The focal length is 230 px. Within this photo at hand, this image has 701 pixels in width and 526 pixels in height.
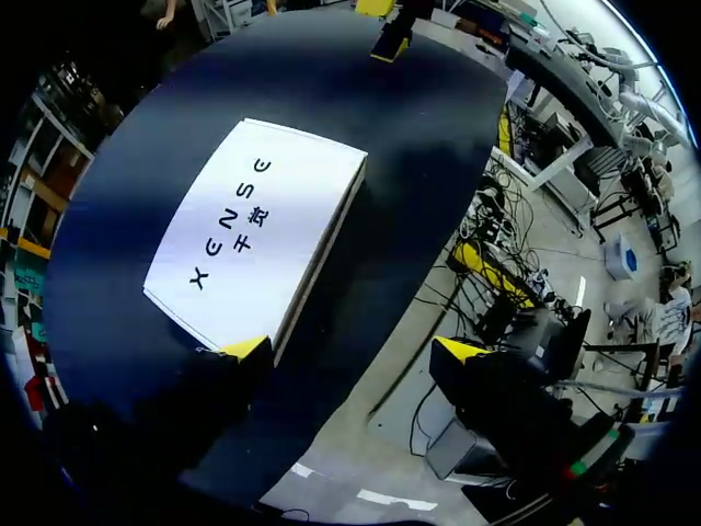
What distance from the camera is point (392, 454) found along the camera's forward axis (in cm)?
72.3

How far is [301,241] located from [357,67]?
31.0 centimetres

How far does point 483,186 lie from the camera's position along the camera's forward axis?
1086mm

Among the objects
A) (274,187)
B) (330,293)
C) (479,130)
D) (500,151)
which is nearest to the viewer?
(274,187)

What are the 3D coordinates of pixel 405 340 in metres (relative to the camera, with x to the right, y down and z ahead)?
(0.213, 0.330, 0.866)

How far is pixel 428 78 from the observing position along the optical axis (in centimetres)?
27.7

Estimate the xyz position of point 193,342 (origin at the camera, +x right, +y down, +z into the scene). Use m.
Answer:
(-0.154, 0.082, 0.175)

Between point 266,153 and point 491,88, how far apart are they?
0.43 metres

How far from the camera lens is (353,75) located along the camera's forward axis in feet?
0.87

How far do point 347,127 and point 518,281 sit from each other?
1.16 meters

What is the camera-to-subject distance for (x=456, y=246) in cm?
97.5

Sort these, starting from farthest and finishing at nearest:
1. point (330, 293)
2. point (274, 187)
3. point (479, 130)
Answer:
point (479, 130) > point (330, 293) > point (274, 187)

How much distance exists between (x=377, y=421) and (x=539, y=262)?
1.21 metres

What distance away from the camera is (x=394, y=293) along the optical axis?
0.20 m

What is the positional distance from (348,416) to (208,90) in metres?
1.09

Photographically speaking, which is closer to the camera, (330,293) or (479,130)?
(330,293)

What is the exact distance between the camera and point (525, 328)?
0.72 meters

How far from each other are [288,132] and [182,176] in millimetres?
153

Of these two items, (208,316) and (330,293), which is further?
(330,293)

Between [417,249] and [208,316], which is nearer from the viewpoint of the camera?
[208,316]

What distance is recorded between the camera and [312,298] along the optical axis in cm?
19.3

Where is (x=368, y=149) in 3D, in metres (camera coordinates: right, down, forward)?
(0.017, -0.116, 0.230)

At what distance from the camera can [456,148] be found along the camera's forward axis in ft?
0.79
